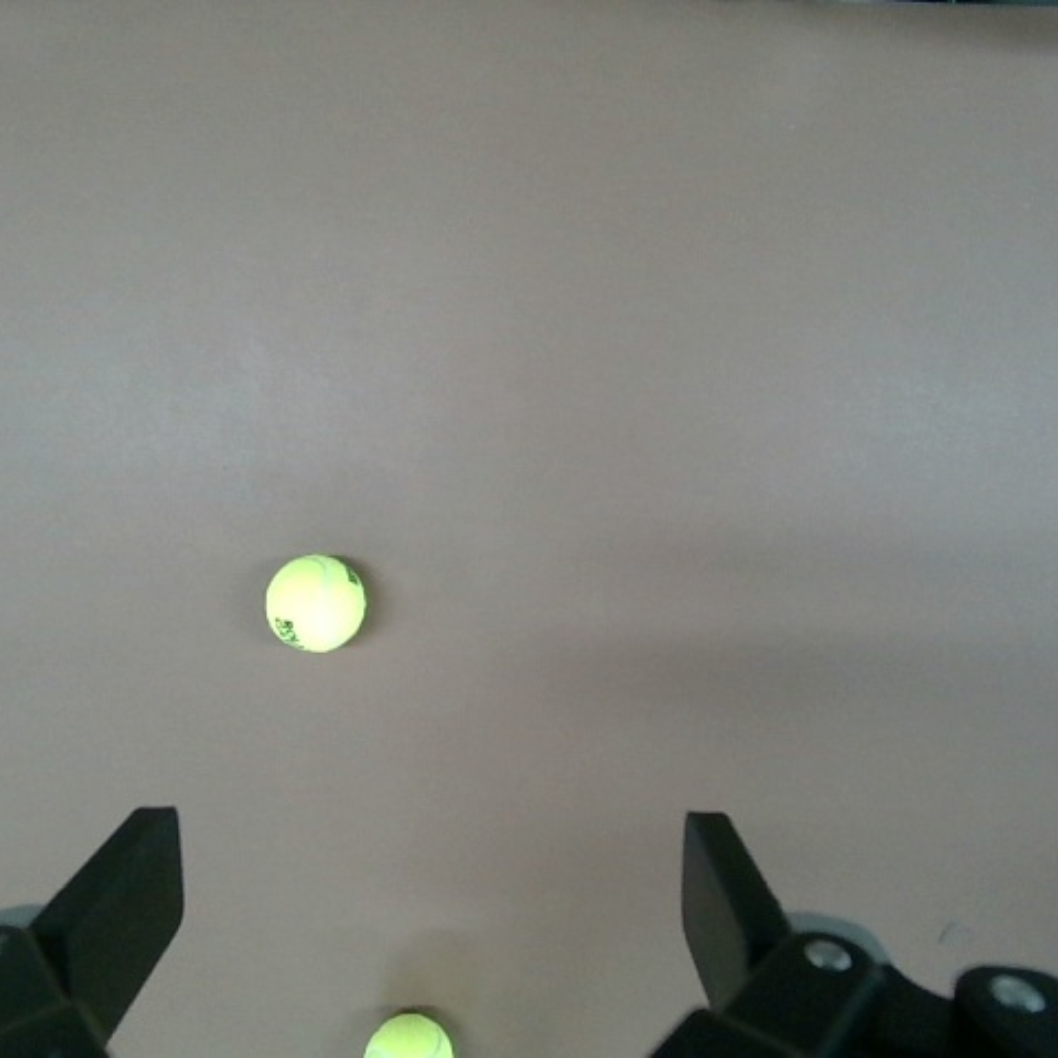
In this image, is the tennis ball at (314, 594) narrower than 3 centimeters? Nope.
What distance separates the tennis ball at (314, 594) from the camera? 23 inches from the camera.
